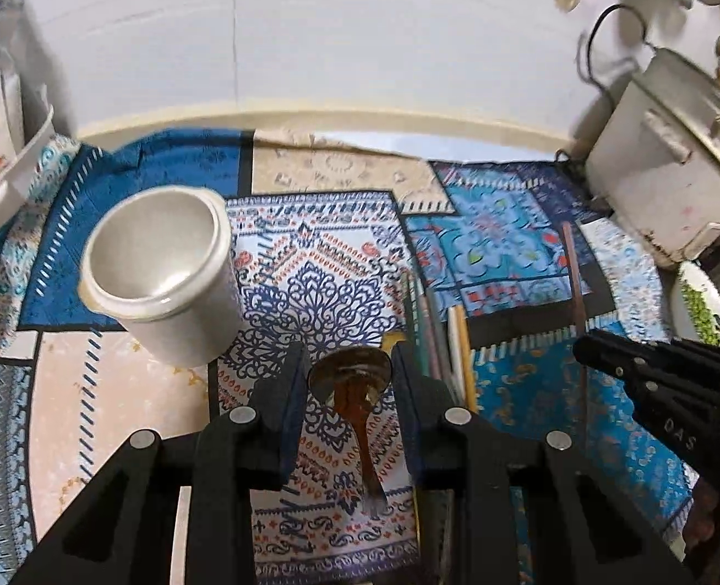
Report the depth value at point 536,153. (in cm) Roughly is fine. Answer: 43 centimeters.
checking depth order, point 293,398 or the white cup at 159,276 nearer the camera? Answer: Point 293,398, by the look of it.
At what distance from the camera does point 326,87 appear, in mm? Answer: 332 millimeters or so.
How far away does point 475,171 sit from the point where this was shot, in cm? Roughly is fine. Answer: 39 centimeters or so.
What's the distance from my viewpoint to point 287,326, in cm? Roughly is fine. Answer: 25 centimeters or so.
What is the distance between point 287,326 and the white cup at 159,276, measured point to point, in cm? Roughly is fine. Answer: Estimated: 10 centimeters.
